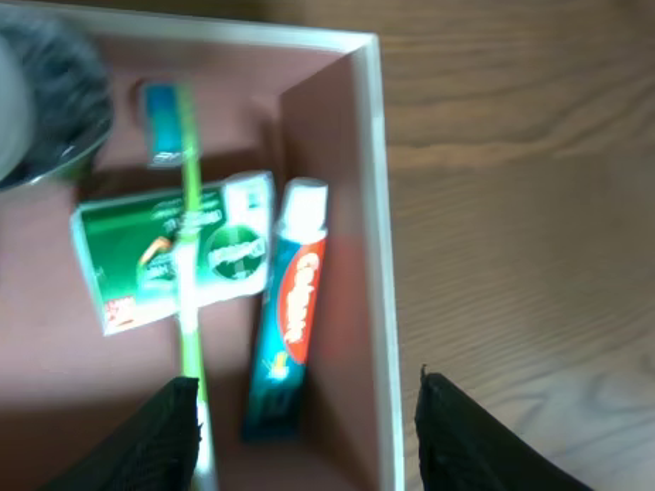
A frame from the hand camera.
**Would the Colgate toothpaste tube at 289,300 go between two walls 6 cm apart? Return a boolean.**
true

